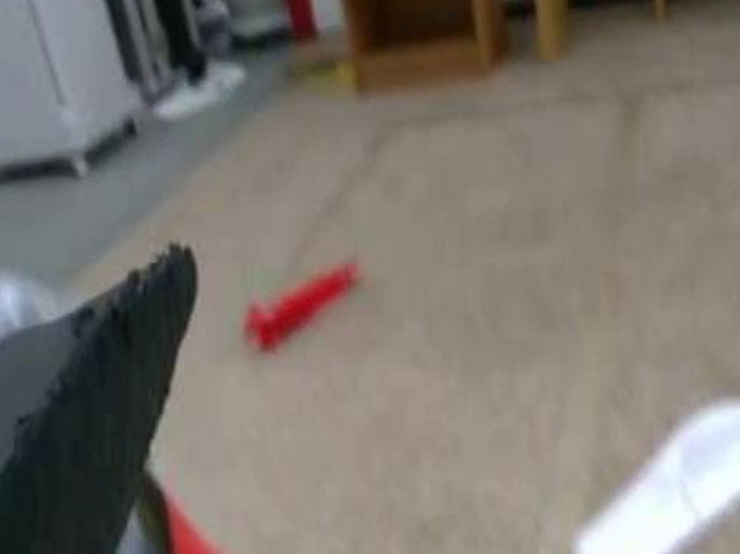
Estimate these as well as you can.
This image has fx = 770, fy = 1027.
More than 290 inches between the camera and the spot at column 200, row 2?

no

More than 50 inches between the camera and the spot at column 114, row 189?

yes

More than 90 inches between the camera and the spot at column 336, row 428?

no

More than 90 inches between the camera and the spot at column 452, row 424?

no

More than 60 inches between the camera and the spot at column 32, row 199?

yes

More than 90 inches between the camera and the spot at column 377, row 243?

no

